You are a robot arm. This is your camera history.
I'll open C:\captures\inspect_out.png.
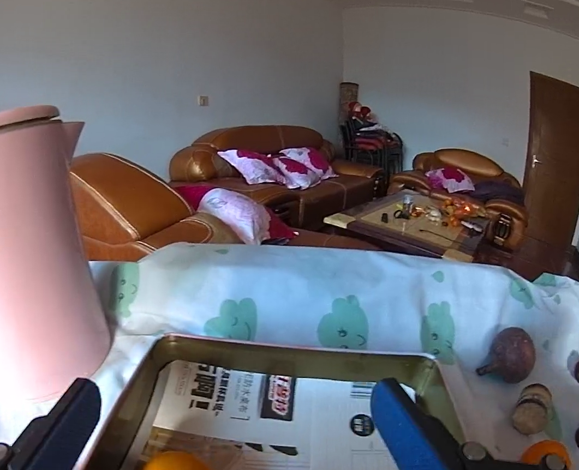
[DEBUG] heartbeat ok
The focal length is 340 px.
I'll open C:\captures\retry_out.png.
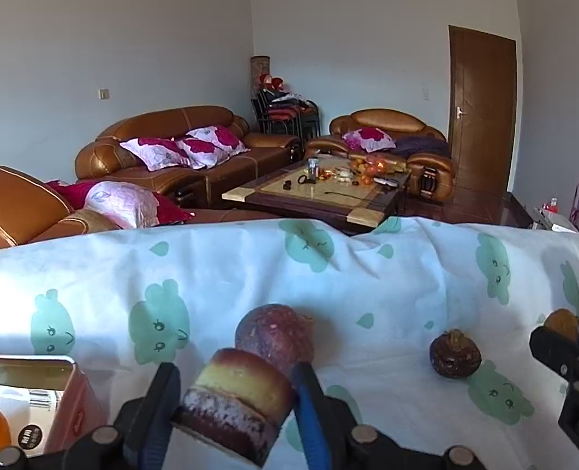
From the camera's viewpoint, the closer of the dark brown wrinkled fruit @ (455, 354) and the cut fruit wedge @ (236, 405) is the cut fruit wedge.
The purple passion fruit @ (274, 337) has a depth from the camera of 0.18 meters.
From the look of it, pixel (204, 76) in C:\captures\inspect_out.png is 2.60 meters from the camera.
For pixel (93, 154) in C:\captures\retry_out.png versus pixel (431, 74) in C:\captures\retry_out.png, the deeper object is pixel (431, 74) in C:\captures\retry_out.png.
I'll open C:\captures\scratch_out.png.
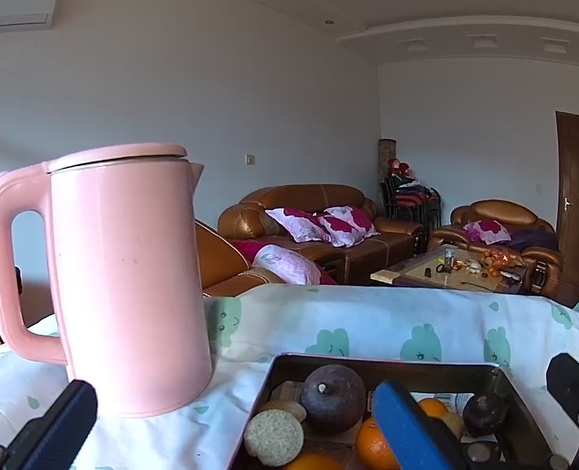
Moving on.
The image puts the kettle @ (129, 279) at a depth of 0.21 meters.
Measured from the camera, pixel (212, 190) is 2.65 meters away.
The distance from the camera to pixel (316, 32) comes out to 3.50 meters.
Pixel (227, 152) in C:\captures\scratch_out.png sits 2.73 meters from the camera.
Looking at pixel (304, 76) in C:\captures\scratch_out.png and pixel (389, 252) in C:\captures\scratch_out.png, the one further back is pixel (304, 76) in C:\captures\scratch_out.png.
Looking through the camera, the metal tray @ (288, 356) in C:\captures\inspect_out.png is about 0.21 meters away.
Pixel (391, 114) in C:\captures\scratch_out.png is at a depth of 4.54 meters.
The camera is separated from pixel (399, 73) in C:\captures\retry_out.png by 3.69 meters.
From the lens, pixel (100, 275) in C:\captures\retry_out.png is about 0.21 meters away.
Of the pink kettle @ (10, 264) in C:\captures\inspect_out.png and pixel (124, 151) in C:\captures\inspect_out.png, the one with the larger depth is pixel (124, 151) in C:\captures\inspect_out.png.
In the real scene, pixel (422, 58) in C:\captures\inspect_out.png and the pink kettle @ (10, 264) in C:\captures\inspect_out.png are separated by 4.75 meters, point to point.
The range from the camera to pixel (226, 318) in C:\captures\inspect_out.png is 0.28 meters.
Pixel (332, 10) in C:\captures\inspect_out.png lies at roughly 3.90 meters from the camera.
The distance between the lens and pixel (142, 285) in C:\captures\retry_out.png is 0.22 meters.
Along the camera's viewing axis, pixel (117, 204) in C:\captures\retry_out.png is 1.13 meters out.
